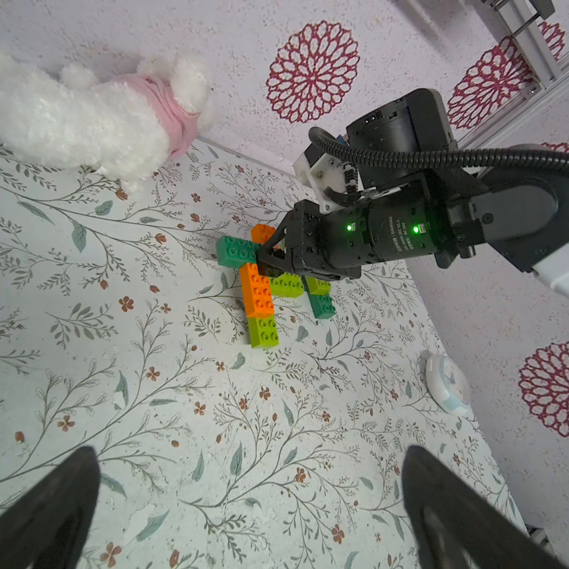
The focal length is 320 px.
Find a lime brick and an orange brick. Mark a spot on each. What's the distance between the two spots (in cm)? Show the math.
Lime brick: pixel (263, 328), depth ≈ 41.6 cm
Orange brick: pixel (256, 287), depth ≈ 41.5 cm
Gap in the image plane ≈ 5.1 cm
Depth gap = 41.6 - 41.5 = 0.1 cm
Straight-line distance = √(gap in the image plane² + depth gap²) = √(5.1² + 0.1²) = 5.1 cm
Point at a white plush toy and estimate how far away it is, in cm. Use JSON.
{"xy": [117, 125], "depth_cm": 33.2}
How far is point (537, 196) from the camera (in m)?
0.201
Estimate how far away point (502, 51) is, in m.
0.610
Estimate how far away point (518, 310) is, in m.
0.697
